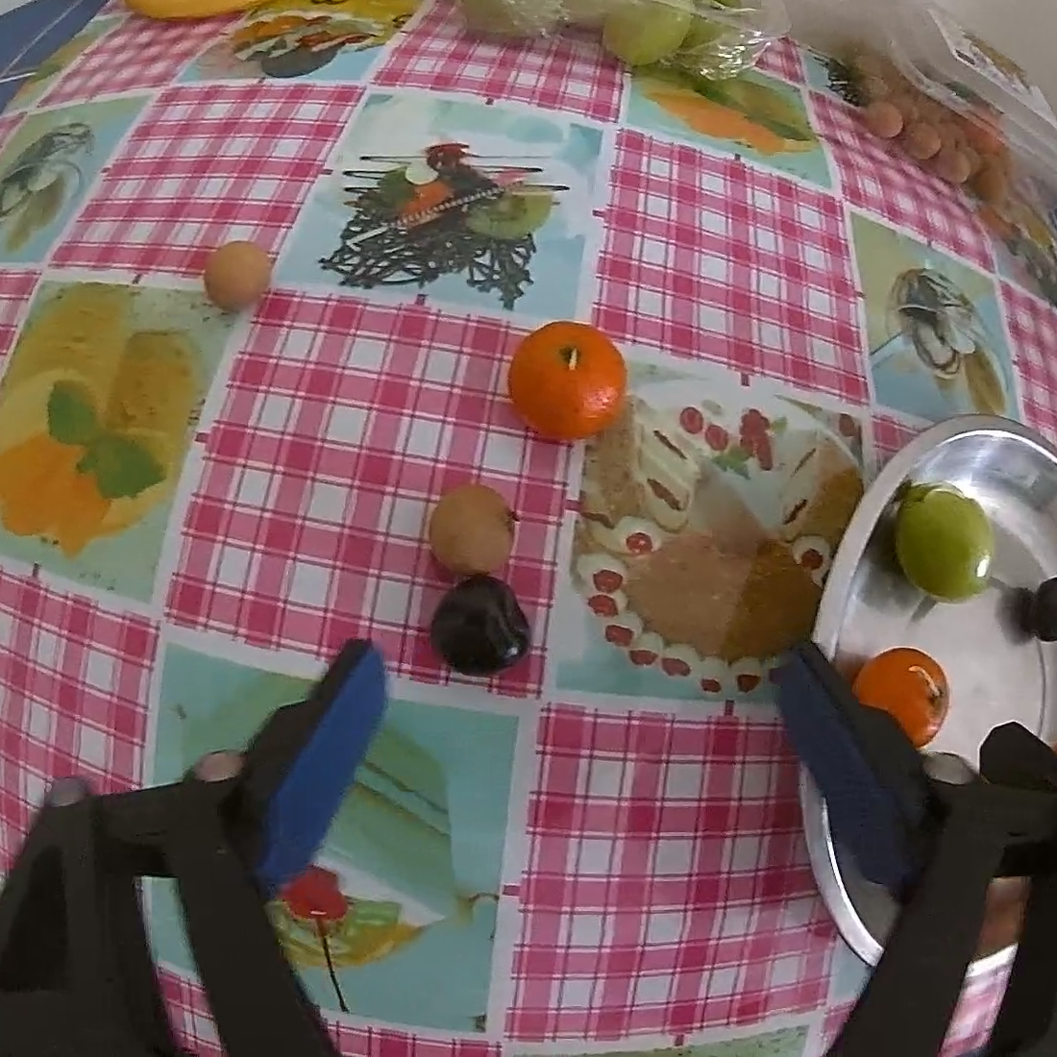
Numbering the items starting from the image's right edge, which gets number 1, the brown fruit located at [473, 521] or the pale round fruit located at [238, 274]?
Options: the brown fruit | the pale round fruit

the brown fruit

Ranking the objects by how close they appear to the image's bottom edge, closest first, does the dark cherry located at [479, 629] rank above the orange located at [569, 369]?
Options: no | yes

yes

If someone accidentally deleted half the image and the pale round fruit located at [238, 274] vanished, which half went, right or left?
Options: left | right

left

Viewed upside down, would the dark cherry located at [479, 629] look higher in the photo than the pale round fruit located at [238, 274]?
Options: yes | no

yes

